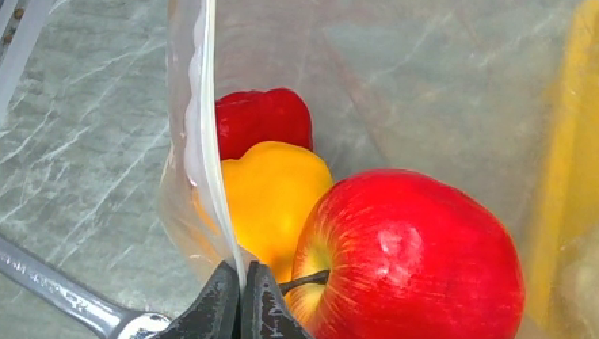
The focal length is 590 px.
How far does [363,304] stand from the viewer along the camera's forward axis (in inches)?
6.83

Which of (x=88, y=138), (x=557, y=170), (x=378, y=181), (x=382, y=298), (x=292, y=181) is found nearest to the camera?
(x=382, y=298)

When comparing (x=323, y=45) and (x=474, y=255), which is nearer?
(x=474, y=255)

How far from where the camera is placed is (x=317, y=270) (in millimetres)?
191

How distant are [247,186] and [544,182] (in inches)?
7.91

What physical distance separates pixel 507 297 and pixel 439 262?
27 millimetres

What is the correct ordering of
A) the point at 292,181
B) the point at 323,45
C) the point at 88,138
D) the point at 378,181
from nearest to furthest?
the point at 378,181
the point at 292,181
the point at 88,138
the point at 323,45

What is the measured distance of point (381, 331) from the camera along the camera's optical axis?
6.78 inches

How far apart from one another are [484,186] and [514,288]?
8.21 inches

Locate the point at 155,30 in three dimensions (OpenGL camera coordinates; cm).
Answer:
(-10.3, 9.9, -42.0)

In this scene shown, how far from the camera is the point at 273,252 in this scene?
24.1 centimetres

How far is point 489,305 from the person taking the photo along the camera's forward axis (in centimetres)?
17.9

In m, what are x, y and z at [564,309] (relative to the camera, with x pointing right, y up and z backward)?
(0.147, -0.078, -0.325)

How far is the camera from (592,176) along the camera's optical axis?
336mm

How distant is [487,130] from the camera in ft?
1.322

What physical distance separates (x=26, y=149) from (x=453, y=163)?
0.285 meters

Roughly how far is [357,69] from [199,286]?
0.605 ft

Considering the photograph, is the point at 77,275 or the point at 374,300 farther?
the point at 77,275

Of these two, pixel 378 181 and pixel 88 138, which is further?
pixel 88 138

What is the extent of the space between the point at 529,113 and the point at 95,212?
29.6cm

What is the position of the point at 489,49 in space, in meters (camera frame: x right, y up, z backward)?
(0.135, 0.085, -0.427)

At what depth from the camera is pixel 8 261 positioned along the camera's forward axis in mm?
352

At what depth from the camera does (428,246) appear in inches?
7.01
